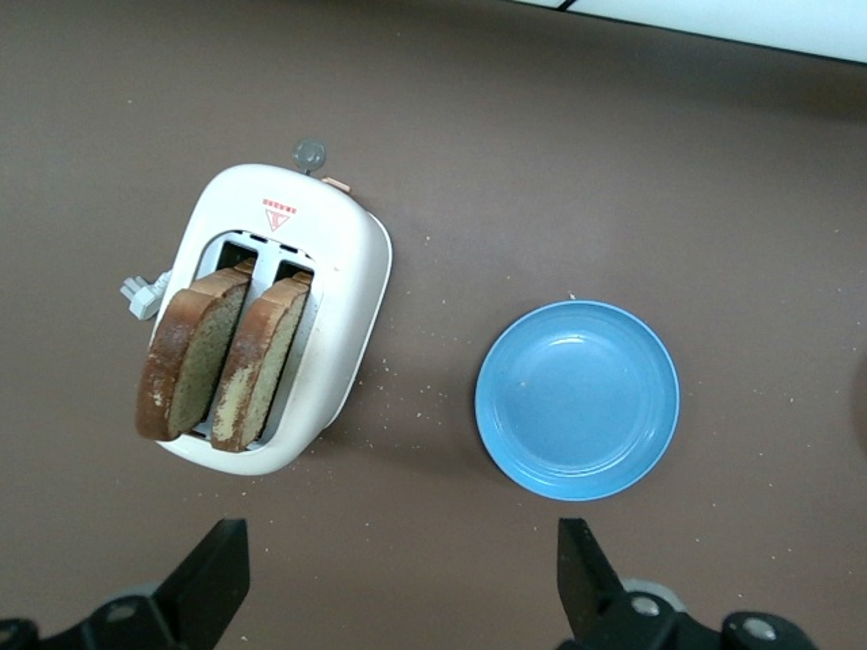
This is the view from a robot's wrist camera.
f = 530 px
Operator: If the gripper swept sideways toward the bread slice located at <266, 332>, which of its sides, right or left, would the gripper reach first, as seen from the camera?
Options: right | left
Robot: right
Operator: If the camera had to dodge the blue plate located at <576, 389>, which way should it dodge, right or left?
Options: left | right
Robot: left
Operator: For the bread slice located at <266, 332> to come late in a sideways sweep across the picture, which side should the sweep start on, right or left?
Options: right | left
Robot: right
